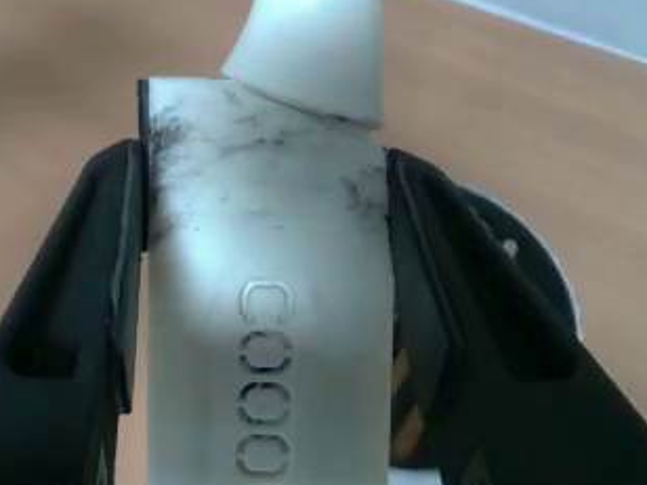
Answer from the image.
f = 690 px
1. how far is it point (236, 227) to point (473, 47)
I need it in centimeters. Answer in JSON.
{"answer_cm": 65.5}
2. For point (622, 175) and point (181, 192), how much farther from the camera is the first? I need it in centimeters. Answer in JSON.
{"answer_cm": 51.1}
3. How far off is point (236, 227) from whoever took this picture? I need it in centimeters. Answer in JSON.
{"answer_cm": 11.8}
